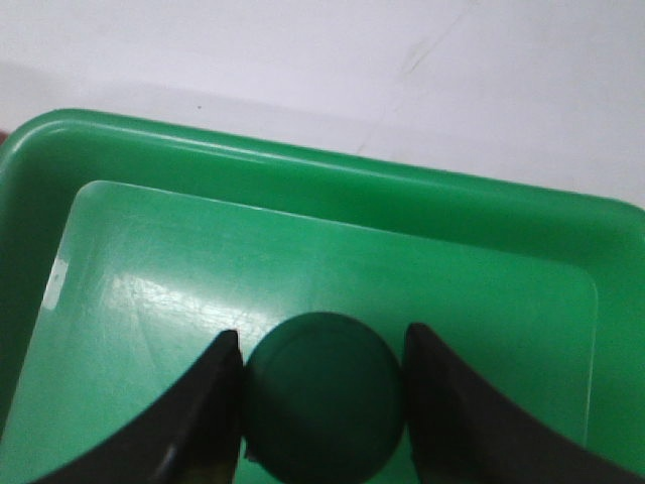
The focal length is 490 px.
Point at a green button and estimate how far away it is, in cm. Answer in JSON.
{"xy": [324, 405], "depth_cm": 10.0}
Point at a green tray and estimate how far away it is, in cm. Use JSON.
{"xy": [525, 274], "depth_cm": 18.3}
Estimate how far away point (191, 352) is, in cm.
18.1
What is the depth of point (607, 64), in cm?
19.9
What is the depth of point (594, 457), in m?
0.07
